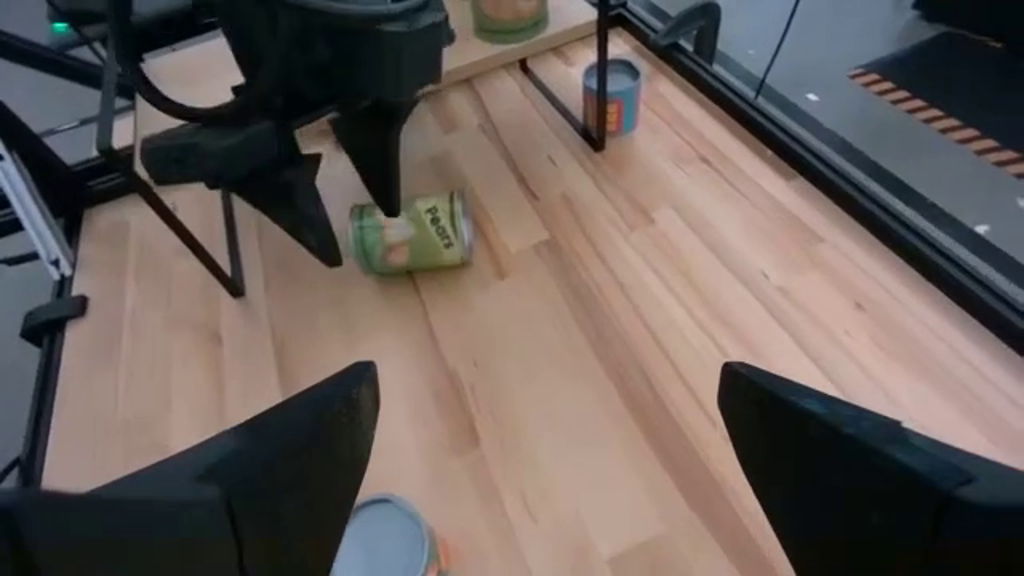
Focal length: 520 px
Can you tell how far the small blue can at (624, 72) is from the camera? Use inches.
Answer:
Somewhere near 21.7 in.
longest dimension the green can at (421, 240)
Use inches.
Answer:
Somewhere around 4.2 in.
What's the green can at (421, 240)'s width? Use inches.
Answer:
About 2.4 in across.
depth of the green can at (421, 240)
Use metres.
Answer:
It's roughly 0.452 m from the lens.
